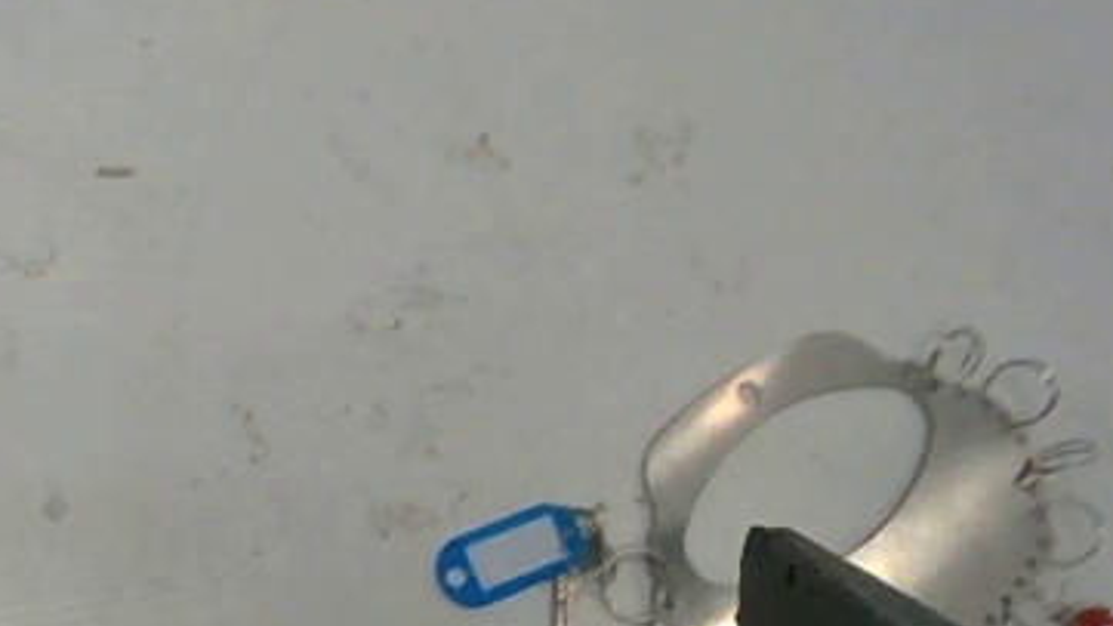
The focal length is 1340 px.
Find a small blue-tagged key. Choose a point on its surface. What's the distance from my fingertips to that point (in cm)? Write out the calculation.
Where the fingertips would meet: pixel (341, 547), depth ~ 14.9 cm
Small blue-tagged key: pixel (516, 550), depth ~ 40.7 cm
Ahead = object depth - fingertip depth = 40.7 - 14.9 = 25.8 cm
Right of the fingertips ~ 4.4 cm
Down from the fingertips ~ 3.0 cm
Straight-line distance = sqrt(ahead**2 + right**2 + down**2) = sqrt(25.8**2 + 4.4**2 + 3.0**2) = 26.3 cm
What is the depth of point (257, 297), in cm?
41.6
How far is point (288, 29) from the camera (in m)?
0.455
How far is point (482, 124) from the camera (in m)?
0.461
